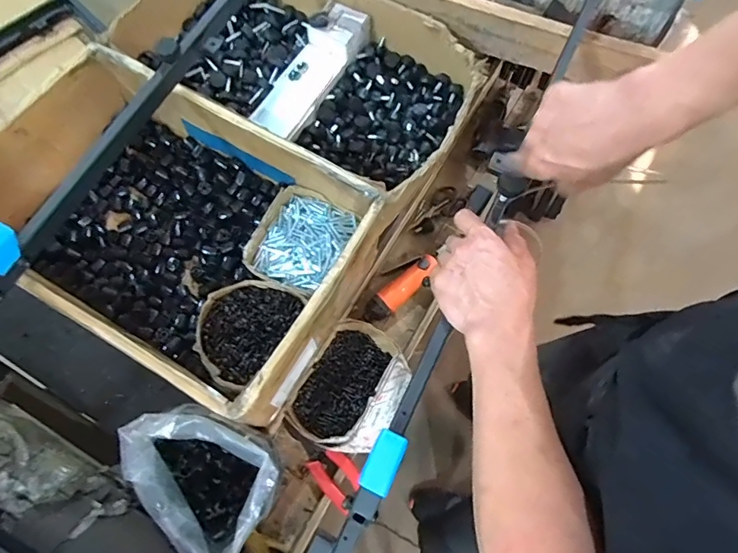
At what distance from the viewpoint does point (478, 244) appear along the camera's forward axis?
472 mm

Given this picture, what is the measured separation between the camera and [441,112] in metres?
0.810

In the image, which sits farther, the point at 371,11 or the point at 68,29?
the point at 68,29

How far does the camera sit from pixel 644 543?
10.50 inches

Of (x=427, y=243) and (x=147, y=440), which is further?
(x=427, y=243)

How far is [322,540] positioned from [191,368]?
335 millimetres

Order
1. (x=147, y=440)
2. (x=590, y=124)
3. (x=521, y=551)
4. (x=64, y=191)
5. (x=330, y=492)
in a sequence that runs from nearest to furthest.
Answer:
1. (x=521, y=551)
2. (x=590, y=124)
3. (x=147, y=440)
4. (x=330, y=492)
5. (x=64, y=191)

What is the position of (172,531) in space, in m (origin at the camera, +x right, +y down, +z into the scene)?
(-0.213, 0.276, 0.489)

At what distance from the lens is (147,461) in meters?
0.510

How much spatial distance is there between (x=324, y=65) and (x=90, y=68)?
1.215ft

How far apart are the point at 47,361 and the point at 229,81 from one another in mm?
564

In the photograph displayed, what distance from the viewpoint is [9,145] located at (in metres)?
0.644

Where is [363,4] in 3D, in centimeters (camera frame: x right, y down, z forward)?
(-1.0, -47.8, 80.7)

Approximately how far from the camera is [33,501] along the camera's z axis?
45.5 centimetres

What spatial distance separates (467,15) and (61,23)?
5.220ft

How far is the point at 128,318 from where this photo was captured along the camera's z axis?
68.5 centimetres

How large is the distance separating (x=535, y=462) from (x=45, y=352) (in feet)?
2.337

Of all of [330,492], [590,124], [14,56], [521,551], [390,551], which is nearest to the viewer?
[521,551]

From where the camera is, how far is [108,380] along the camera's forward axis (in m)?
0.687

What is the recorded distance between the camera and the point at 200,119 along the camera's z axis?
709mm

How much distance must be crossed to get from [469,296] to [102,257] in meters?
0.584

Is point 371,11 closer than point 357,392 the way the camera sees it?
No

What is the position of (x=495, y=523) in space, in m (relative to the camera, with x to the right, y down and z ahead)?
(0.092, 0.180, 0.336)
